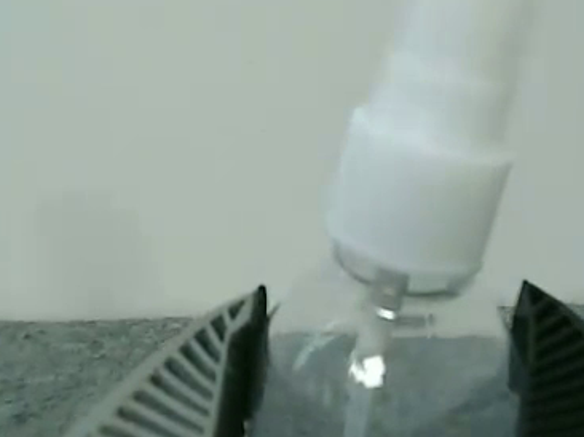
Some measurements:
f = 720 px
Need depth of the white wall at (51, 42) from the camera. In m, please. Around 0.198m.
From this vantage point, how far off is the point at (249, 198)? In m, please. Around 0.224m.
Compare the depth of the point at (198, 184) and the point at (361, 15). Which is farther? The point at (198, 184).
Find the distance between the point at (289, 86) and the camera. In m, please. Around 0.203m.
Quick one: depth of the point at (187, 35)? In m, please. Around 0.195m.
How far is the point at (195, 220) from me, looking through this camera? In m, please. Around 0.228m.
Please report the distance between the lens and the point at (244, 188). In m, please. Around 0.222m.
